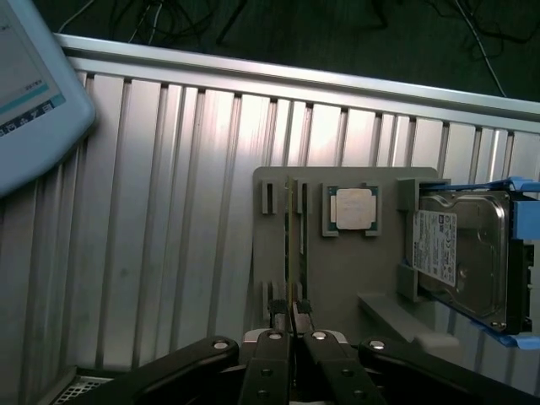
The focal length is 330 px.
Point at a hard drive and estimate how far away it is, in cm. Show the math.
Position in the image: (469, 261)
Edges: (471, 317), (474, 190)
Apparent size = √((474 − 471)² + (317 − 190)²) = 127 px
Real size ≈ 9.9 cm
Distance = focal length × real size ÷ apparent size = 330 × 9.9 ÷ 127 = 25.7 cm
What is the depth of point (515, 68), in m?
1.25
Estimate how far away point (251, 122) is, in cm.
36.5
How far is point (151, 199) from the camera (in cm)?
36.1
